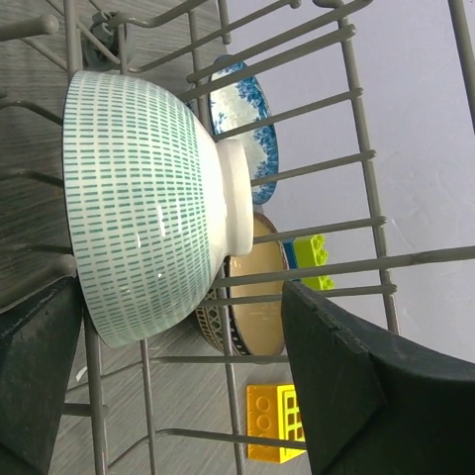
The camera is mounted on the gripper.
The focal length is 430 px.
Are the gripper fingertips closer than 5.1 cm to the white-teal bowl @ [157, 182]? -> yes
